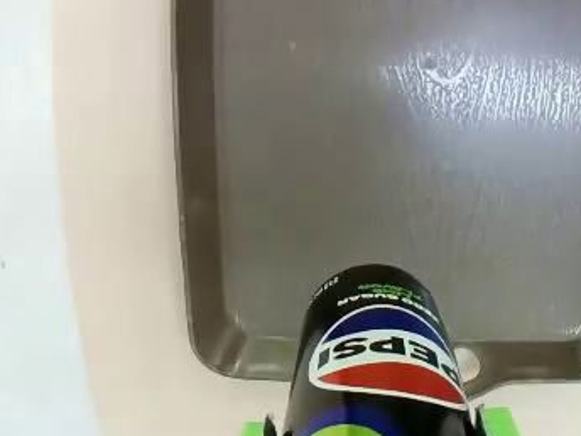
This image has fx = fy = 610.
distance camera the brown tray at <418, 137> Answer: 13.9in, roughly.
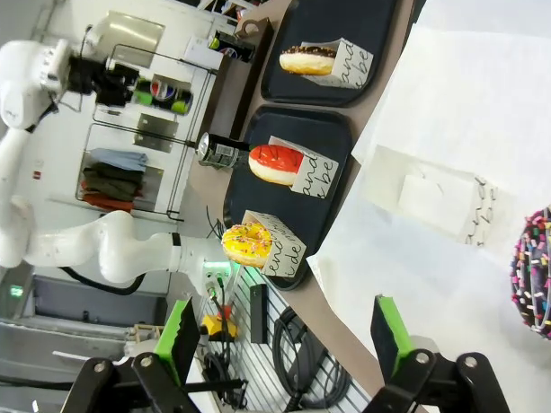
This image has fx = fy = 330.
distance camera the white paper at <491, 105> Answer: 9.2in, roughly.
